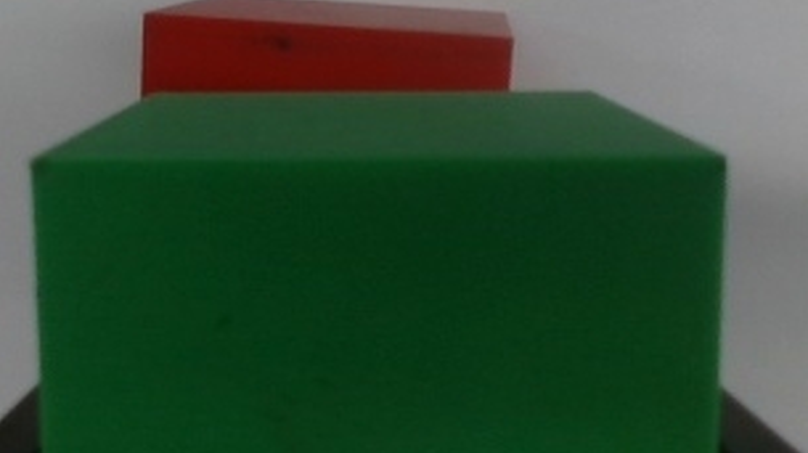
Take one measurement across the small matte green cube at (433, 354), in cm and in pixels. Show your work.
Physical span ≈ 5.3 cm
Edges: (41, 354), (719, 354)
Span in the image = 719 − 41 = 678 px
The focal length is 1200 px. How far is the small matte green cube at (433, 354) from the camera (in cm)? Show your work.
Distance = focal length × physical span ÷ span in the image = 1200 × 5.3 ÷ 678 = 9.4 cm
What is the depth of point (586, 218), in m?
0.091
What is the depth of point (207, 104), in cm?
13.8
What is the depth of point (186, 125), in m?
0.116
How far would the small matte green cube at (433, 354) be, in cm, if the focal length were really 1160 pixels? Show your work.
Distance = focal length × physical span ÷ span in the image = 1160 × 5.3 ÷ 678 = 9.1 cm
